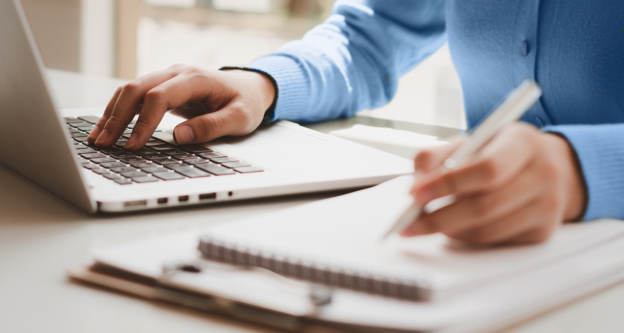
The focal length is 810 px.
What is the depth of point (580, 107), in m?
0.806
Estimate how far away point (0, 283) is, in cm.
45.9
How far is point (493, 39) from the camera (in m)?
0.882
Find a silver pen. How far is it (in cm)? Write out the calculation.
Pixel: (480, 138)
Edges: (383, 238), (535, 82)
Apparent size = √((535 - 383)² + (238 - 82)²) = 218 px
True size ≈ 12.6 cm
Depth = focal length · true size / apparent size = 810 · 12.6 / 218 = 46.8 cm
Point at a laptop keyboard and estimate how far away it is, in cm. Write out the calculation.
Pixel: (149, 157)
Edges: (74, 144), (261, 170)
Apparent size = √((261 - 74)² + (170 - 144)²) = 189 px
True size ≈ 14.7 cm
Depth = focal length · true size / apparent size = 810 · 14.7 / 189 = 63.0 cm
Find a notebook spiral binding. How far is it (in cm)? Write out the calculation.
Pixel: (314, 271)
Edges: (198, 247), (430, 295)
Apparent size = √((430 - 198)² + (295 - 247)²) = 237 px
True size ≈ 12.6 cm
Depth = focal length · true size / apparent size = 810 · 12.6 / 237 = 43.1 cm
